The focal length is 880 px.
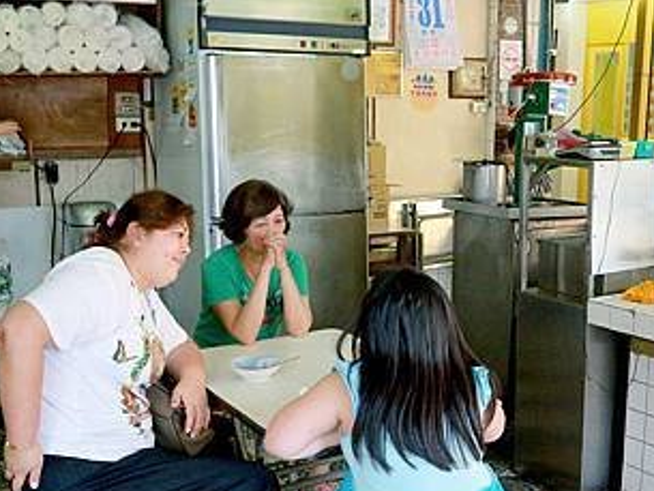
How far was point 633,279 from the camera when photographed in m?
3.47

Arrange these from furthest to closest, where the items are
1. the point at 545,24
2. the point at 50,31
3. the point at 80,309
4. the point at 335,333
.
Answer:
the point at 545,24 > the point at 50,31 > the point at 335,333 > the point at 80,309

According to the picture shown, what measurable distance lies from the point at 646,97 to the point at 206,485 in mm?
5295

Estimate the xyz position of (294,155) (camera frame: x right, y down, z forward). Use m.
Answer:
(-0.17, -0.49, 4.87)

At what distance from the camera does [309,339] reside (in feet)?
10.3

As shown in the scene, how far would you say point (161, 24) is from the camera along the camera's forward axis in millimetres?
5097

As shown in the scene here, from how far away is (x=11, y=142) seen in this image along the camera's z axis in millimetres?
4806

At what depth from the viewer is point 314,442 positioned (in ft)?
6.60

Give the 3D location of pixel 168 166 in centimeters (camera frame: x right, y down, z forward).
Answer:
(-90, -45, 518)

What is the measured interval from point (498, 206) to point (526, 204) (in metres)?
0.22

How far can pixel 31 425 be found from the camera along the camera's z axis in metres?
2.14

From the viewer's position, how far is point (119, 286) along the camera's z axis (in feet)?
7.45

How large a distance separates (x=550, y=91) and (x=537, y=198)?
53 cm

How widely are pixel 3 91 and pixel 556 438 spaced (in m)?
3.45

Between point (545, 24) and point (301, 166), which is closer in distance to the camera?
point (301, 166)

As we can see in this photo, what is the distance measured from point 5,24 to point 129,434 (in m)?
2.96

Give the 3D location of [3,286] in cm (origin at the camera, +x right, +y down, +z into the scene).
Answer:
(-157, 20, 452)

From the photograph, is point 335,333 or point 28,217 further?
point 28,217

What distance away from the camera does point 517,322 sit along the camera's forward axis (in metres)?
3.71

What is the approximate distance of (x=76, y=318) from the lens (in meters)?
2.15

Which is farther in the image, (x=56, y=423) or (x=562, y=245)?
(x=562, y=245)

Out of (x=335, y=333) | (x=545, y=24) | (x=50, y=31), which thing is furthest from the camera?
(x=545, y=24)

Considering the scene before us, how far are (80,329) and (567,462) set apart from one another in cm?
214
